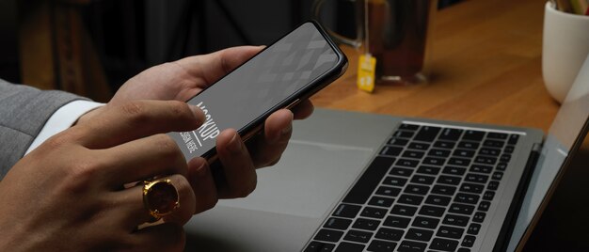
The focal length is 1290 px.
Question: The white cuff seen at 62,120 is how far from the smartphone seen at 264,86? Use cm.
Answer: 18.3 centimetres

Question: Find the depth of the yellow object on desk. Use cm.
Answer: 116.7 centimetres

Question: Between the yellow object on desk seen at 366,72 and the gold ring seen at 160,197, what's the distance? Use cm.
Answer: 42.2 centimetres

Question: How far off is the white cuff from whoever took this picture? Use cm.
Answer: 98.4 centimetres

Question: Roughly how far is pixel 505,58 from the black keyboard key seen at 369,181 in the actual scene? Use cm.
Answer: 35.9 centimetres

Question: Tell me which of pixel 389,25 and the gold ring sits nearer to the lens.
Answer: the gold ring

